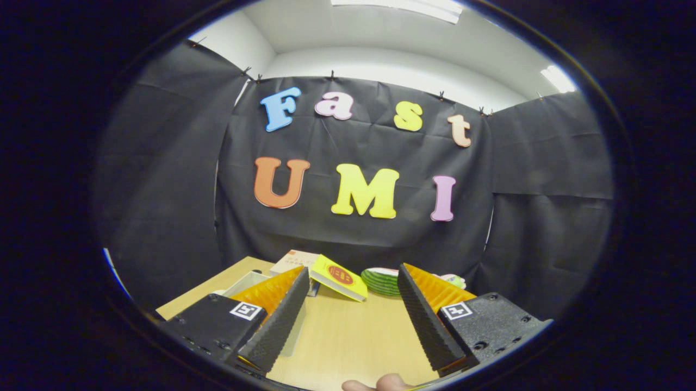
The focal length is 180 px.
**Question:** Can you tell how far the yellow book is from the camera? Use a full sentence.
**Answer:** The range from the camera to the yellow book is 63 centimetres.

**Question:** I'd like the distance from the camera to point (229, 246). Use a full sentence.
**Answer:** From where the picture was taken, point (229, 246) is about 88 centimetres away.

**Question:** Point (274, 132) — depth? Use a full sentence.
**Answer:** Point (274, 132) appears at a camera distance of 92 centimetres.

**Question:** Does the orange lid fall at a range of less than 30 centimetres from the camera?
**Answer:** There isn't an orange lid in this view.

